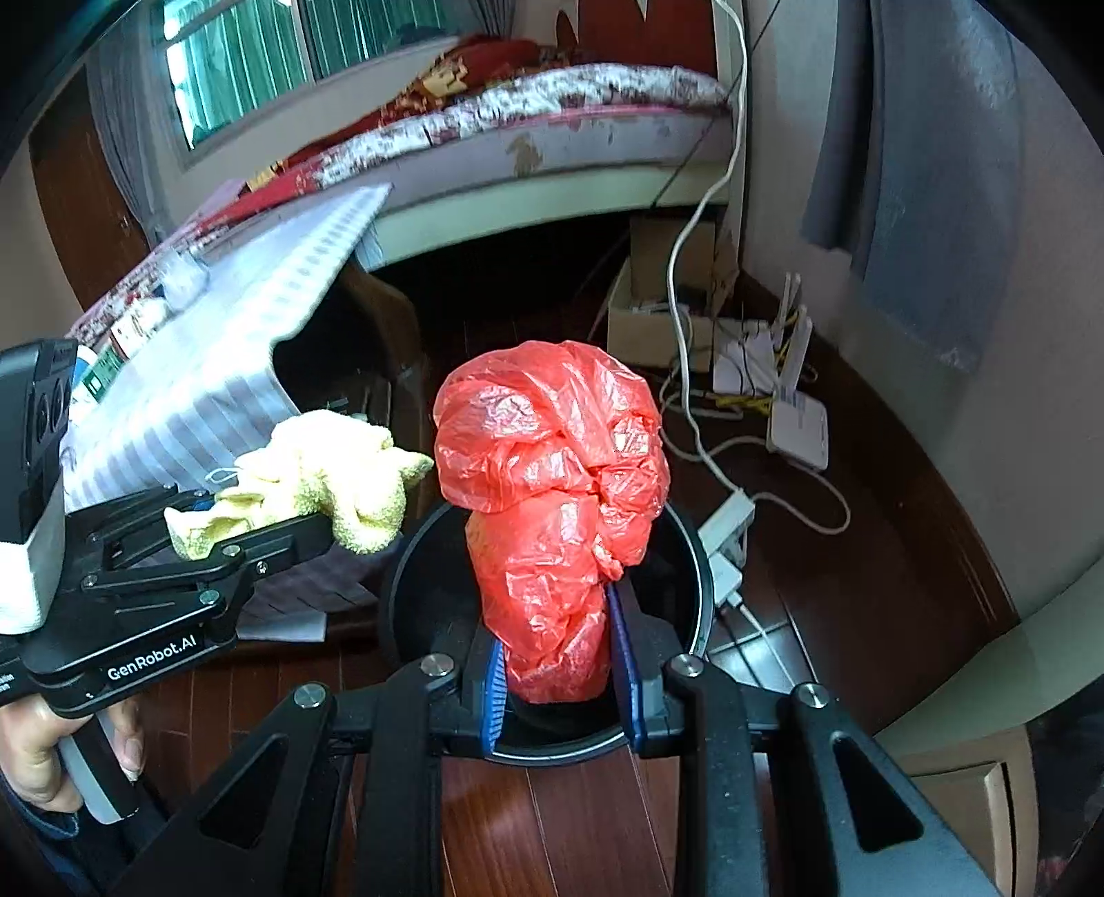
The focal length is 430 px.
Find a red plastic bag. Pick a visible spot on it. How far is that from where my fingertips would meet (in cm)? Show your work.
Where the fingertips would meet: pixel (559, 592), depth ≈ 12.9 cm
Red plastic bag: pixel (550, 446), depth ≈ 10.0 cm
Forward = object depth − fingertip depth = 10.0 − 12.9 = -2.9 cm
Right of the fingertips ≈ -0.2 cm
Down from the fingertips ≈ -4.3 cm
Total distance = √(forward² + right² + down²) = √((-2.9)² + (-0.2)² + (-4.3)²) = 5.2 cm
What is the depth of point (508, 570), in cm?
9.1
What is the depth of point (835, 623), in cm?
43.8
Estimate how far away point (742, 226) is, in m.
0.77
